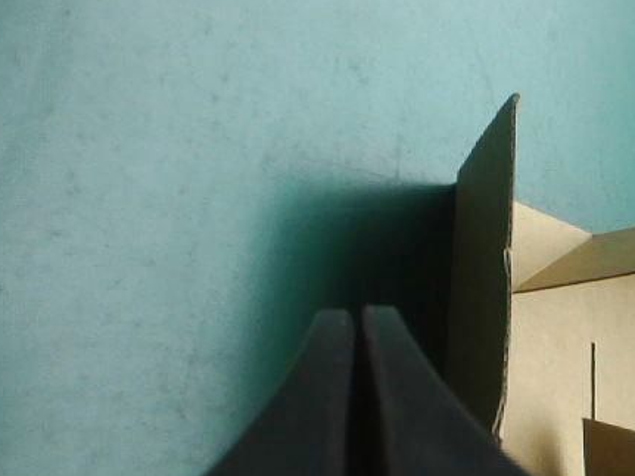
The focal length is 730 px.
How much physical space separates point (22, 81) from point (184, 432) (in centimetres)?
13.2

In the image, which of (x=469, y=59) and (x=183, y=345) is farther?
(x=469, y=59)

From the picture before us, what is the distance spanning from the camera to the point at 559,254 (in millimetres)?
381

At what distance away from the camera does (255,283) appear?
287 mm

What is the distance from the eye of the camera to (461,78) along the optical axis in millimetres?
378

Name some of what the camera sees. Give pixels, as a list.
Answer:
- point [360, 322]

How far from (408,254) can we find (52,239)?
0.156 metres

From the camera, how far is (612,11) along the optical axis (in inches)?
18.76

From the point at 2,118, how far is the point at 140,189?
0.167 feet

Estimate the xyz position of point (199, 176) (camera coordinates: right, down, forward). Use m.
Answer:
(-0.045, -0.024, 0.281)

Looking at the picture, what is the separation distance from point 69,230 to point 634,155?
1.168ft

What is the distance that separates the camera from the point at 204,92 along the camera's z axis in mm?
288

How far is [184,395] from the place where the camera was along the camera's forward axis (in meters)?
0.264

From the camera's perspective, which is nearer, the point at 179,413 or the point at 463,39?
the point at 179,413

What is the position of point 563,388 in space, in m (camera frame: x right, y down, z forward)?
(0.118, 0.071, 0.353)

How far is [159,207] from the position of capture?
0.886 ft

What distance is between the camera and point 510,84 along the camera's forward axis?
1.311 ft

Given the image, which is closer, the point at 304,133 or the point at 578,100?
the point at 304,133
